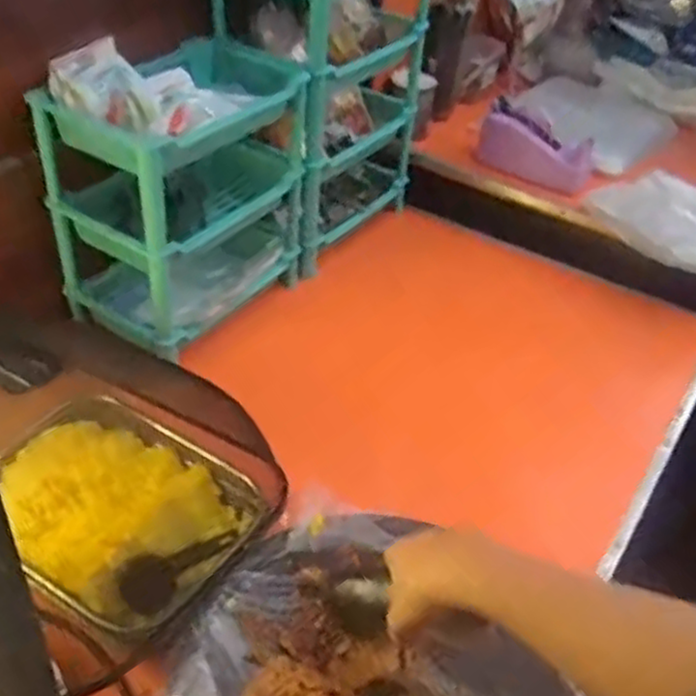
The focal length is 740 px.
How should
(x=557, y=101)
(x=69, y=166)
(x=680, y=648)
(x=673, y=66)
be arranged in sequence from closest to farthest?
(x=680, y=648) < (x=69, y=166) < (x=673, y=66) < (x=557, y=101)

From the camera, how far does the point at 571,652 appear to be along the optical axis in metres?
0.43

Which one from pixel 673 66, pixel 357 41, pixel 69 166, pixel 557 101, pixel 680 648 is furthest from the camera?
pixel 557 101

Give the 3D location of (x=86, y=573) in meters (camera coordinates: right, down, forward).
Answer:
(-0.254, 0.219, 0.718)

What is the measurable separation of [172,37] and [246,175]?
0.695 ft

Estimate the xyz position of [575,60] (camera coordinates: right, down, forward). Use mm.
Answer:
(516, -652, 1699)

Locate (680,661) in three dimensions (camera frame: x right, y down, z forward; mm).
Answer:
(179, 170, 401)

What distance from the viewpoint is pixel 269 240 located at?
1.20 meters

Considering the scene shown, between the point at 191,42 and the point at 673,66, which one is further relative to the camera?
the point at 673,66

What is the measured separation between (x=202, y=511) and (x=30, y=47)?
24.35 inches

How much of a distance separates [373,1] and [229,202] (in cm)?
50.0

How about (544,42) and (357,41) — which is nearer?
(357,41)

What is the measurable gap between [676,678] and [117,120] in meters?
0.78

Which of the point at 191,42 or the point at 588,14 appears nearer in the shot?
the point at 191,42

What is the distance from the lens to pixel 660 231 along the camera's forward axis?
3.814 ft

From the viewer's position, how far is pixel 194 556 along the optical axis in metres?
0.76

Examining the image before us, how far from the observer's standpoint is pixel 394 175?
138.5cm

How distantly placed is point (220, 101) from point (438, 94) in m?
0.66

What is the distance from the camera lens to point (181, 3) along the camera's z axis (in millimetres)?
1029

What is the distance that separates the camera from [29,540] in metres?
0.74

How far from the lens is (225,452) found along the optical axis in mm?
847

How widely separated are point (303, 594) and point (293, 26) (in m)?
0.77

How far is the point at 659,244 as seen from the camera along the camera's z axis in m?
1.17
